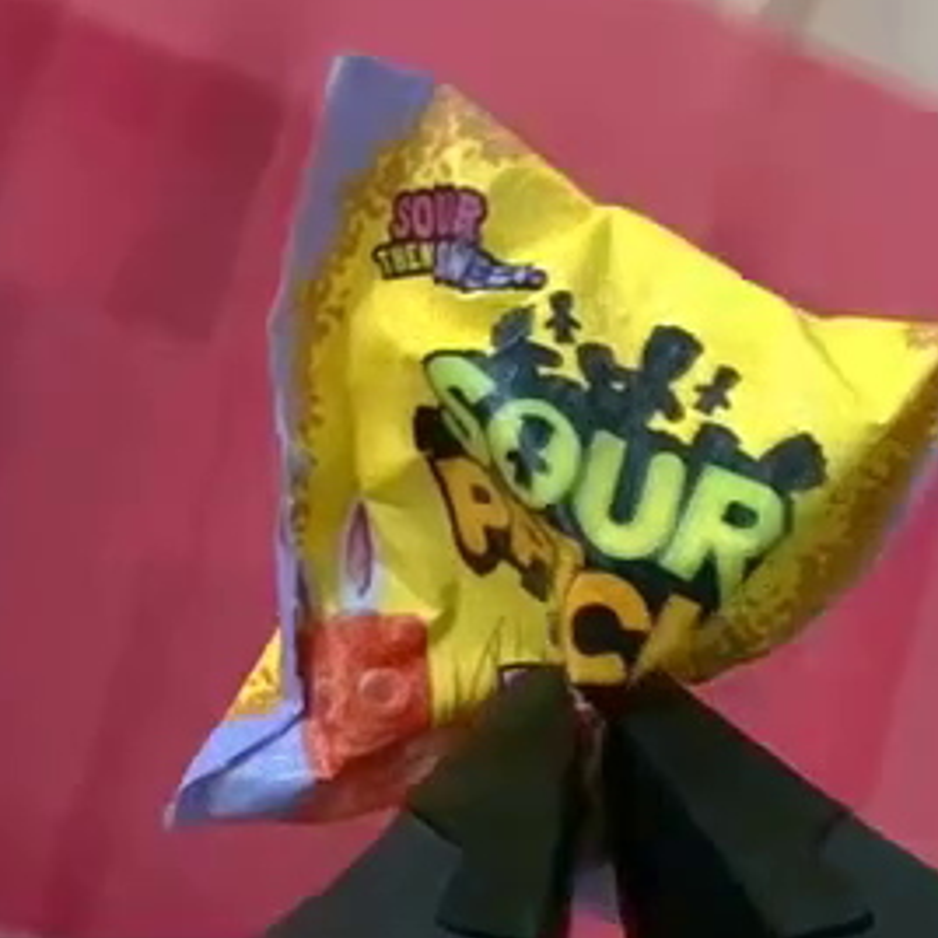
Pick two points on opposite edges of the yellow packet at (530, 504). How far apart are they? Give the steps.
Real size ~ 5.7 cm
Opposite edges: (283, 442), (850, 584)
Size in the image = sqrt((850 - 283)**2 + (584 - 442)**2) = 585 px
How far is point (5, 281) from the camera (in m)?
0.21
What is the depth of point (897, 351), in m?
0.10
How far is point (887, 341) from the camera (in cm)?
10.2
